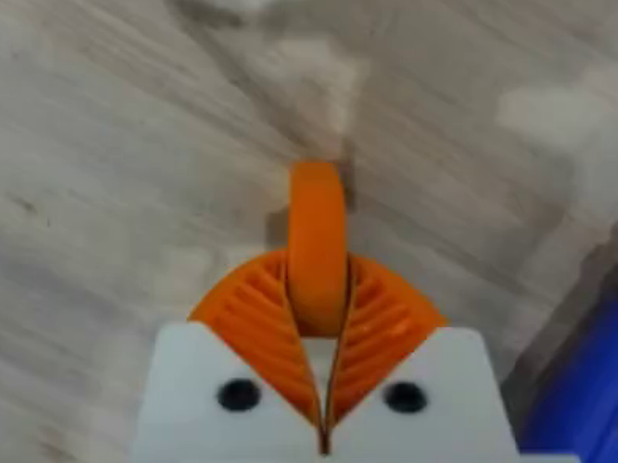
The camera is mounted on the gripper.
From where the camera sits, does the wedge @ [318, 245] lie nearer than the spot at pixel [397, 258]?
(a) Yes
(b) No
a
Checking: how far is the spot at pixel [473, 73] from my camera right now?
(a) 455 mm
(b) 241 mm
b
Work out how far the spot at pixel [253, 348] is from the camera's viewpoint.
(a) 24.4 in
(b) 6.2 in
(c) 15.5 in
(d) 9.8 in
b
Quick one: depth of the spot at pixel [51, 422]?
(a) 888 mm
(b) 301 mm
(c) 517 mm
b
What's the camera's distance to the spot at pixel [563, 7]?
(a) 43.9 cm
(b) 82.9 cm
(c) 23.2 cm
c
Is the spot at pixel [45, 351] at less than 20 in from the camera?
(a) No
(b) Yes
b
